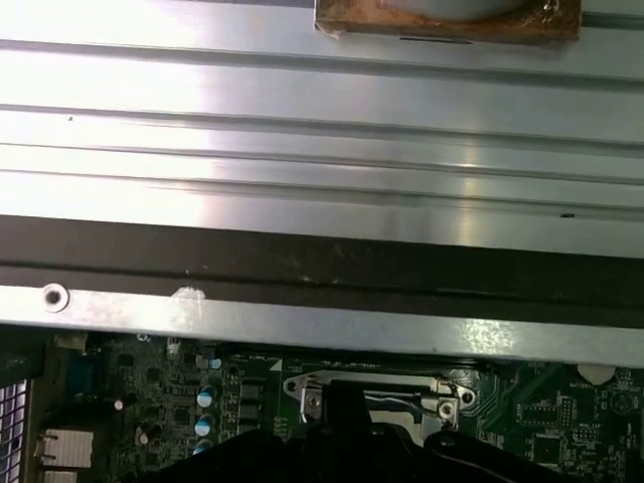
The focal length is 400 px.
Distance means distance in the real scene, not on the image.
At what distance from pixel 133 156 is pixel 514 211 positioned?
23.9 cm

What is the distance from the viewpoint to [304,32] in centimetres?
24.2

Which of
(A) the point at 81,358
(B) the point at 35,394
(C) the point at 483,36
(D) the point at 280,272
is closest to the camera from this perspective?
(D) the point at 280,272

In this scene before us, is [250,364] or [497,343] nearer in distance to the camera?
[497,343]

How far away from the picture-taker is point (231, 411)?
0.211m

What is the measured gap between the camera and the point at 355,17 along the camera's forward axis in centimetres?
23.4

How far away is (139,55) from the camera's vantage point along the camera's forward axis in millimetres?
243

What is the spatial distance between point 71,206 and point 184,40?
0.406 feet

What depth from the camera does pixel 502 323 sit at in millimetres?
67

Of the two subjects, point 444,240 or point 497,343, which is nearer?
point 497,343

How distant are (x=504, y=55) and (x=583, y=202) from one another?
0.103 metres

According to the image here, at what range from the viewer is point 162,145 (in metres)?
0.246

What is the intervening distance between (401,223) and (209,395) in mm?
147

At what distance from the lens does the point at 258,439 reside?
0.109m

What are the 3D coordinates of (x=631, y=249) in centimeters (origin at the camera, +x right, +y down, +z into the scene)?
(19.5, 0.2, 24.7)

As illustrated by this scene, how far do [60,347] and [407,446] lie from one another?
0.174m

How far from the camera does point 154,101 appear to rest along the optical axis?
24.4 cm

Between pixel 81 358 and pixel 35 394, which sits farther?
pixel 81 358

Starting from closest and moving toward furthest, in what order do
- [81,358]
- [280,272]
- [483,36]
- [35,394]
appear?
[280,272]
[35,394]
[81,358]
[483,36]

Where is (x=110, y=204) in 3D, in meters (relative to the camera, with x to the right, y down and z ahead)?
(-0.131, -0.026, 0.247)

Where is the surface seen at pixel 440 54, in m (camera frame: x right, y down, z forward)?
(0.073, -0.116, 0.242)

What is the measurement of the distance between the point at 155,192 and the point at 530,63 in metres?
0.245

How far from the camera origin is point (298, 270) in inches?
2.58
